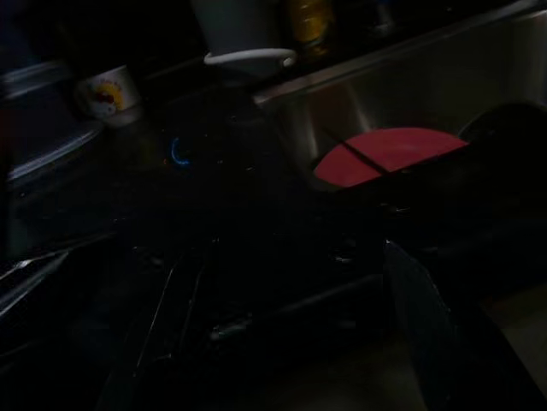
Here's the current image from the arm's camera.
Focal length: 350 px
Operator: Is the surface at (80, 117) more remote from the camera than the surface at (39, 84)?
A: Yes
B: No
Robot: A
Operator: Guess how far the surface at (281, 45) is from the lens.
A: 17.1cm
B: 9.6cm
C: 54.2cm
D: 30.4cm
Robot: C
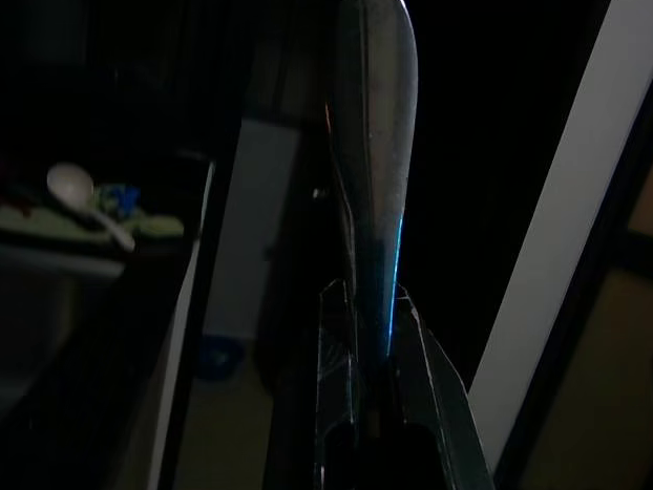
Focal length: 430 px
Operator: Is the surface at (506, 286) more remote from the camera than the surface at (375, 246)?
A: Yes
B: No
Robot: A
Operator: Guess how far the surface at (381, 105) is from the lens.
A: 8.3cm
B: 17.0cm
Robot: A
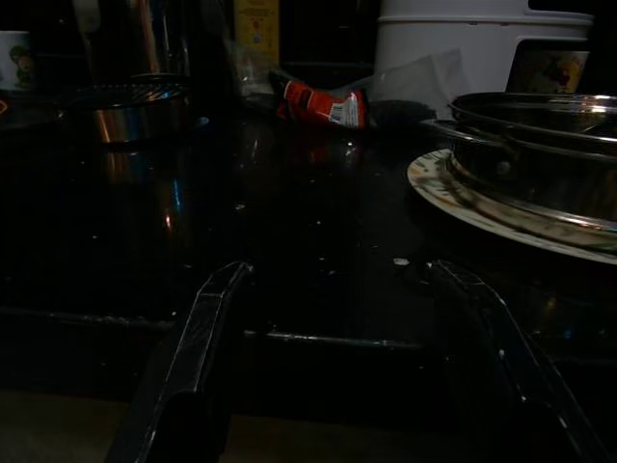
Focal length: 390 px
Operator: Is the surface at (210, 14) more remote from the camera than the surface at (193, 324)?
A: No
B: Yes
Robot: B
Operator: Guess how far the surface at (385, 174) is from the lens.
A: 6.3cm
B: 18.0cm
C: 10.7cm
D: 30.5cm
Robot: D
